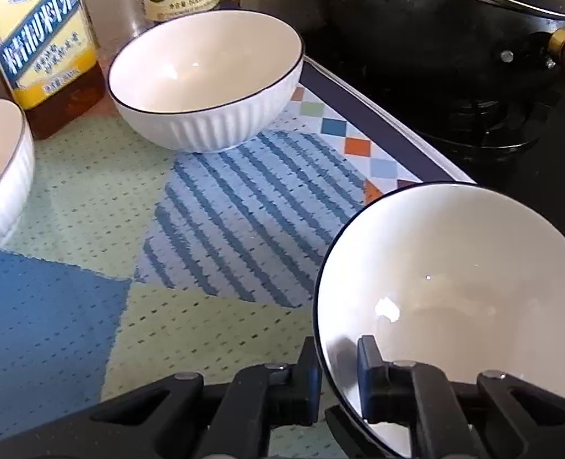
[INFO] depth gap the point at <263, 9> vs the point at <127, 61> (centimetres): 16.4
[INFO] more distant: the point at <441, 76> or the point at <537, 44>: point at <441, 76>
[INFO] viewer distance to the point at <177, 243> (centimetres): 22.4
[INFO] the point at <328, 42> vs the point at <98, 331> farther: point at <328, 42>
